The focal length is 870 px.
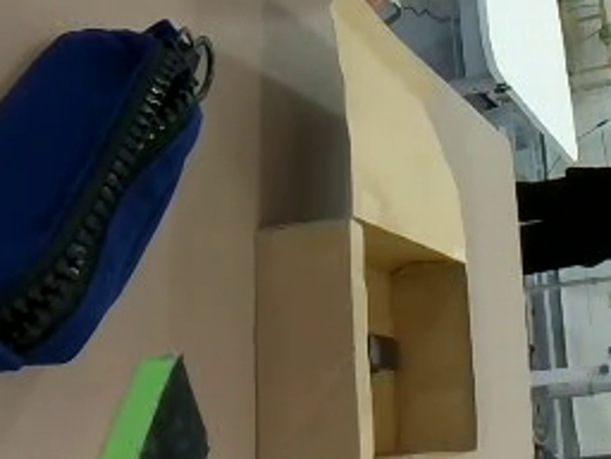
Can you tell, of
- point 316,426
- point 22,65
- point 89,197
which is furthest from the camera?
point 316,426

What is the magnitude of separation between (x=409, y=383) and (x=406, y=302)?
3.18 inches

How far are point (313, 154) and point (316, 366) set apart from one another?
21.6 cm

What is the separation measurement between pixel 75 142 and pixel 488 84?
105.3 cm

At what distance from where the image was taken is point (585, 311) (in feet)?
13.629

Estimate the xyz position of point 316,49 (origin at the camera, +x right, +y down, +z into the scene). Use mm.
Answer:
(9, -164, 781)

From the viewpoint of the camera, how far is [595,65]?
169.50 inches

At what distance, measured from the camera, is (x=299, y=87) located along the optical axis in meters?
0.751

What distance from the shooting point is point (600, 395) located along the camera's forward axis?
159.28 inches

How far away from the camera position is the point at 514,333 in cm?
119.4

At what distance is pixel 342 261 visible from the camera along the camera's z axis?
626 millimetres

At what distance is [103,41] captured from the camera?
465 mm

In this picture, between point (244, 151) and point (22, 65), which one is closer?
point (22, 65)

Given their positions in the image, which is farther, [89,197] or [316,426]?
[316,426]

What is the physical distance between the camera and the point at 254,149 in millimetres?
677

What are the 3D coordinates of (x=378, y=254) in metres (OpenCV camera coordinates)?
(0.065, 0.023, 0.783)

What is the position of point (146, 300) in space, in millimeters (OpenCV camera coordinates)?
(-102, 46, 549)

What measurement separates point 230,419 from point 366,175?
20.9 centimetres

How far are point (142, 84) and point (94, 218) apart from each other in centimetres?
7.8

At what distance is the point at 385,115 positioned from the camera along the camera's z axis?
2.347 ft

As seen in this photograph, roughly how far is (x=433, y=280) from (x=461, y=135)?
315 mm

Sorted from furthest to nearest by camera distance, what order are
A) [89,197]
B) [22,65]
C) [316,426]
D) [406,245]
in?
[406,245], [316,426], [22,65], [89,197]
